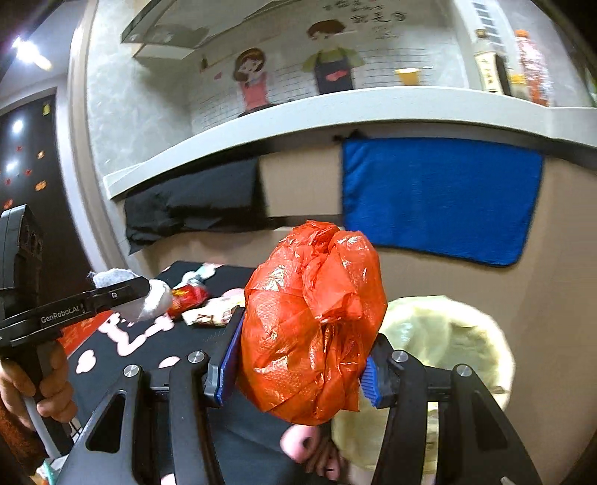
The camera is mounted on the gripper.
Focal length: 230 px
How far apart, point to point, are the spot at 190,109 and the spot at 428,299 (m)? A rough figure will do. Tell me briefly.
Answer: approx 1.42 m
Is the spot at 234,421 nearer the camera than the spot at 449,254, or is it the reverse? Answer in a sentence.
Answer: That's the spot at 234,421.
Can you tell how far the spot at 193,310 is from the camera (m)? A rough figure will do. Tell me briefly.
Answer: Approximately 0.39 m.
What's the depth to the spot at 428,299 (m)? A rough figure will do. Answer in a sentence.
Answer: I'd say 0.32 m.
